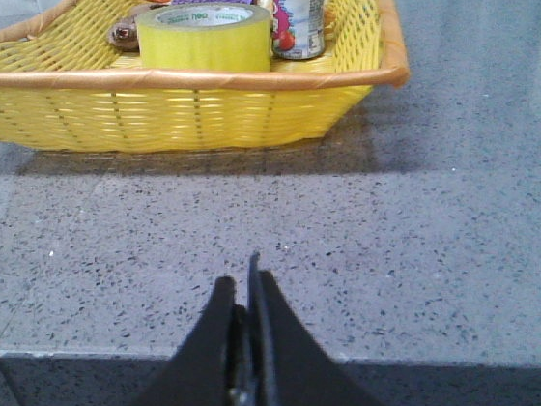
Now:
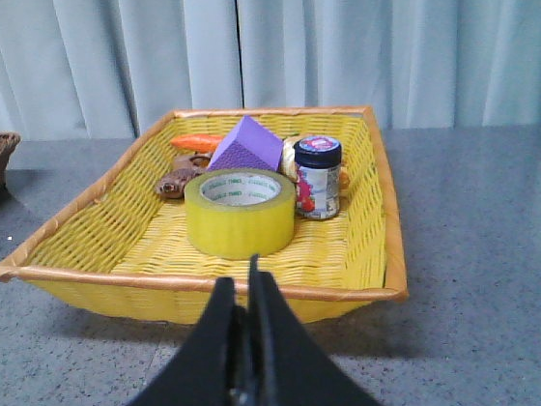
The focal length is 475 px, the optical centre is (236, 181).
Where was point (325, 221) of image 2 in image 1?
[307, 62]
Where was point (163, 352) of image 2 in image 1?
[108, 182]
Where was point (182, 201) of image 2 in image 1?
[140, 53]
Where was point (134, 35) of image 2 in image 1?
out of view
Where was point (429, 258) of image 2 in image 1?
[428, 87]
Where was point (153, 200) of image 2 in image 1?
[105, 50]
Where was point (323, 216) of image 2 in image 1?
[304, 54]
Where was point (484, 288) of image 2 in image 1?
[494, 108]
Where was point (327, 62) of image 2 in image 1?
out of view
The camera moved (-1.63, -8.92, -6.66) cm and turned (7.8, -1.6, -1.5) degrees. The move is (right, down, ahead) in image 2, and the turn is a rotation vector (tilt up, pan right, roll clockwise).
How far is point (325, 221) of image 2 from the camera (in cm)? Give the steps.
Same point in image 1: (307, 62)
Lens distortion: small
Corrected for the turn = (307, 62) rotated by (-7.8, 1.6, 1.5) degrees = (321, 130)
Shift in y = 130 − 221 = -91 px
Pixels from centre = 130 − 181 = -51 px
Depth = (focal length × move down − pixels from centre × move ahead) / shift = (475 × (-8.92) − (-51) × (-6.66)) / (-91) = (-4237 − 339.66) / (-91) = -4576.66 / (-91) = 50.3 cm
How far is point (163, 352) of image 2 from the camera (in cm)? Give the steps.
Same point in image 1: (108, 182)
Lens distortion: small
Corrected for the turn = (108, 182) rotated by (-7.8, 1.6, 1.5) degrees = (120, 244)
Shift in y = 244 − 352 = -108 px
Pixels from centre = 244 − 181 = 63 px
Depth = (focal length × move down − pixels from centre × move ahead) / shift = (475 × (-8.92) − 63 × (-6.66)) / (-108) = (-4237 − (-419.58)) / (-108) = -3817.42 / (-108) = 35.3 cm
